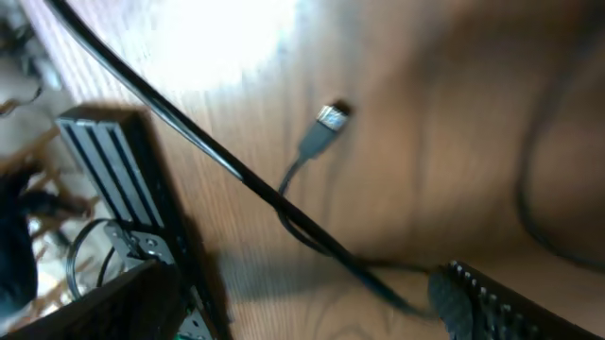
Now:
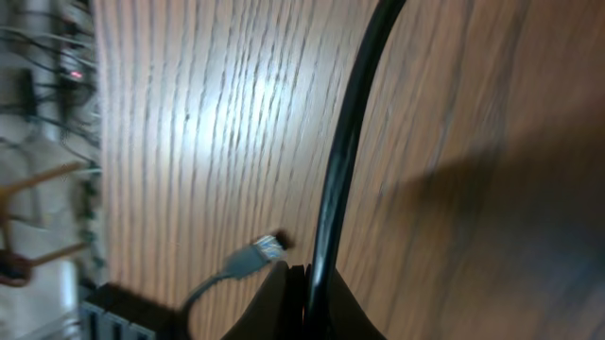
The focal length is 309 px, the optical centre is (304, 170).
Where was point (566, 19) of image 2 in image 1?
out of view
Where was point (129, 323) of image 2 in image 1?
[97, 122]
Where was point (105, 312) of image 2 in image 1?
[75, 121]
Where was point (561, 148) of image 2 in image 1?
out of view
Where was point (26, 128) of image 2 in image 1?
[31, 80]
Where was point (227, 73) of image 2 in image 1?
out of view
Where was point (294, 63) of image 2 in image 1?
out of view
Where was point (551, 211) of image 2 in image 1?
out of view
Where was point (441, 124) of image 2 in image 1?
out of view
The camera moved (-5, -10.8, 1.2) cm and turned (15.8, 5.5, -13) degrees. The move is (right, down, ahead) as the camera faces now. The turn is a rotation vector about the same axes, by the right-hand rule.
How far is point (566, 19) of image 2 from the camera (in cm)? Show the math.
Match in image 1: out of view, so can't triangulate
Depth by eye ≈ 10.6 cm
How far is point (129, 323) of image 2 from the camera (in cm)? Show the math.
Match in image 1: (97, 122)
Lens distortion: small
With the camera's turn undone = (97, 122) rotated by (-15.8, -5.5, 13) degrees = (65, 156)
Shift in y = 156 − 323 = -167 px
Pixels from centre = 156 − 170 = -14 px
Depth = (focal length × move down − pixels from centre × move ahead) ÷ shift = (309 × (-10.8) − (-14) × 1.2) ÷ (-167) = (-3337.2 − (-16.8)) ÷ (-167) = -3320.4 ÷ (-167) = 19.9 cm
